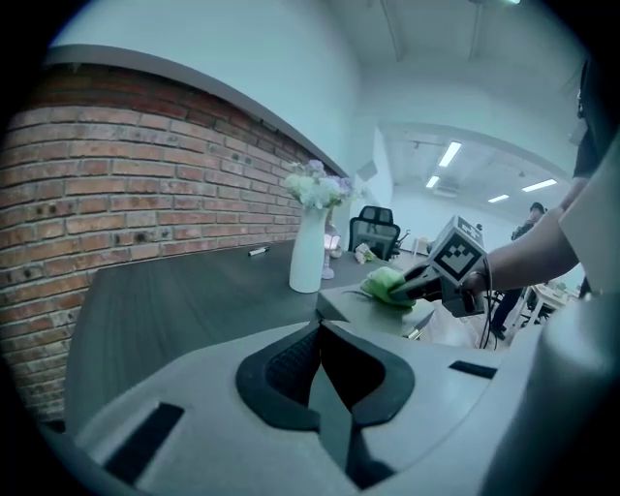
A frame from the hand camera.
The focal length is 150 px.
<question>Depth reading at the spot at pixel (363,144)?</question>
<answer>127.9 centimetres</answer>
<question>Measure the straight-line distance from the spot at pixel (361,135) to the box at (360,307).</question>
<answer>168.9 centimetres</answer>
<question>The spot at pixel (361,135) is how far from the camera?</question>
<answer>126.8 centimetres</answer>
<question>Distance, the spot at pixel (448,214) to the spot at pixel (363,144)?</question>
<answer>503.4 centimetres</answer>
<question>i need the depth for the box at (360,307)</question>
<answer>28.2 centimetres</answer>
